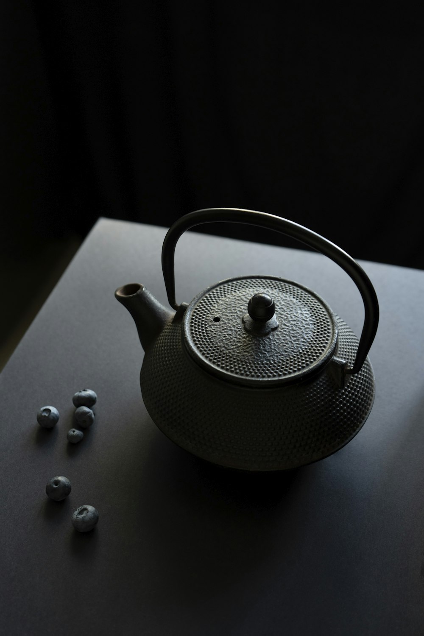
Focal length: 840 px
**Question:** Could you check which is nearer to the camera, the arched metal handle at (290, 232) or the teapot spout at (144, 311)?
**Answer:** Looks like the arched metal handle.

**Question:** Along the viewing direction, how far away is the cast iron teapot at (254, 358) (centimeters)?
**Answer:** I'd say 48 cm.

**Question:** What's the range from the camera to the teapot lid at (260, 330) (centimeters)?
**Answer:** It's about 49 cm away.

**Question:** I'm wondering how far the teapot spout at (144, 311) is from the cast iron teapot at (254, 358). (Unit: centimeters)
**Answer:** Straight line: 10 cm.

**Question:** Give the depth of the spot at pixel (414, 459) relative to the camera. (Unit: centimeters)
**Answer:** Estimated at 56 cm.

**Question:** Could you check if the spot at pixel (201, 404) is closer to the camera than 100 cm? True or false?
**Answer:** True.

